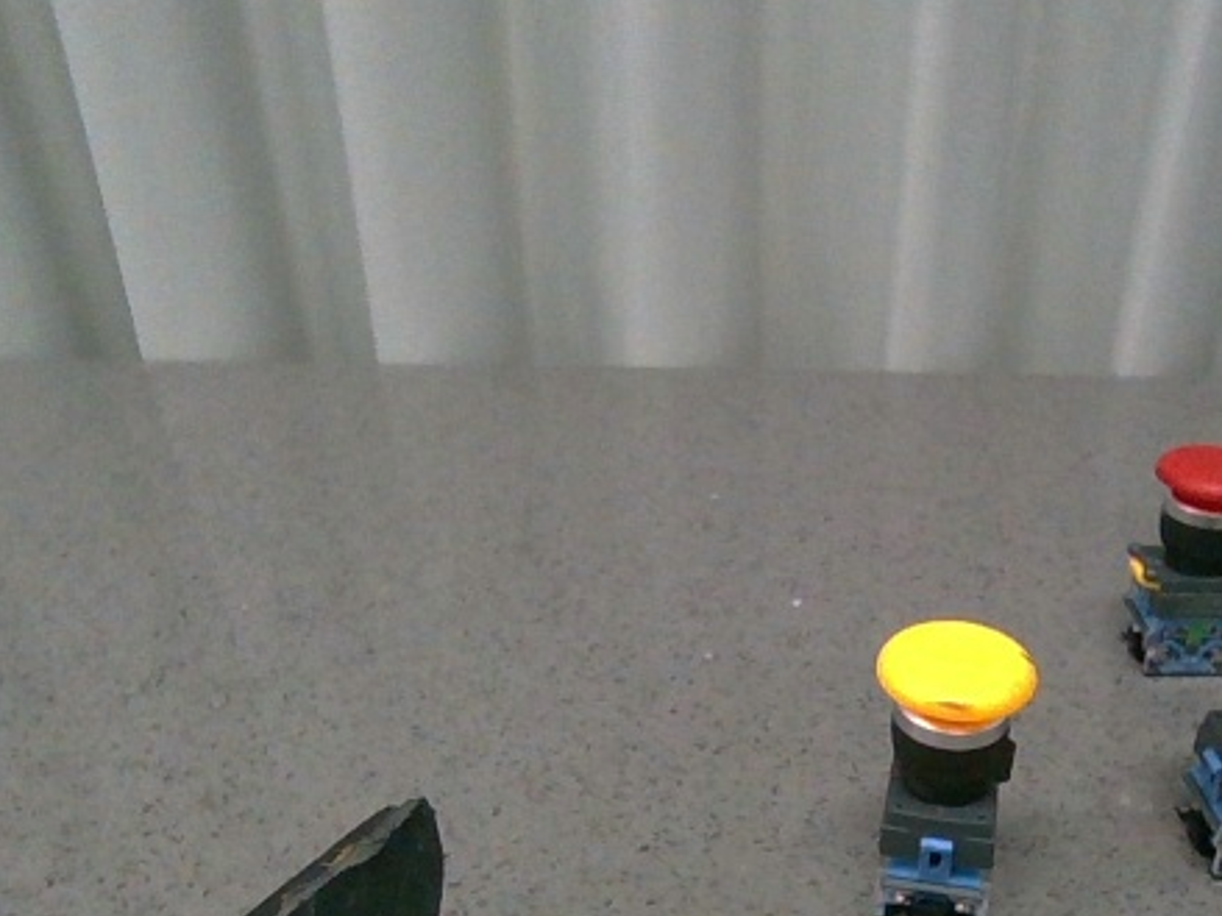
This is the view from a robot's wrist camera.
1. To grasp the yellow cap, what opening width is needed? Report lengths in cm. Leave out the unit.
3.8
